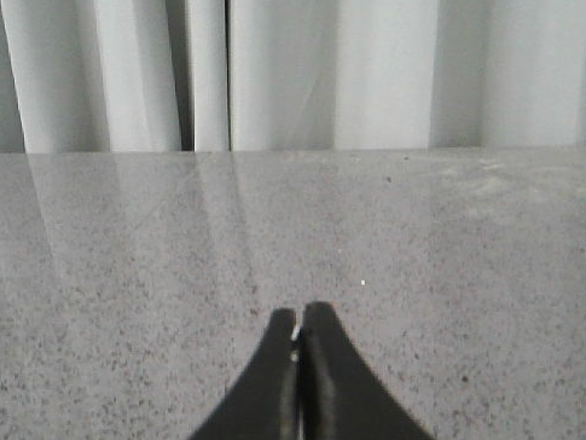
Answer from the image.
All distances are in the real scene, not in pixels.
range the point at (134, 135) to the point at (28, 73) ... 14.0 centimetres
deeper of the point at (162, 306) and the point at (28, 73) ... the point at (28, 73)
distant one of the point at (184, 220), the point at (355, 311) ... the point at (184, 220)
camera-to-point at (516, 285) distance ... 36.6 centimetres
real distance the point at (355, 311) to the point at (184, 220) ... 20.5 centimetres
shallower of the point at (398, 195) and the point at (134, 135) ... the point at (398, 195)
